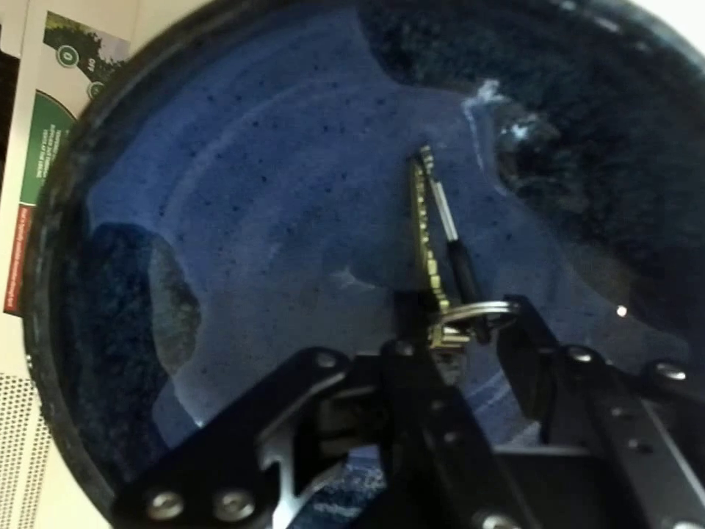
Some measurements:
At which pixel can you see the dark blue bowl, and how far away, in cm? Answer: 283,184, 16.0 cm
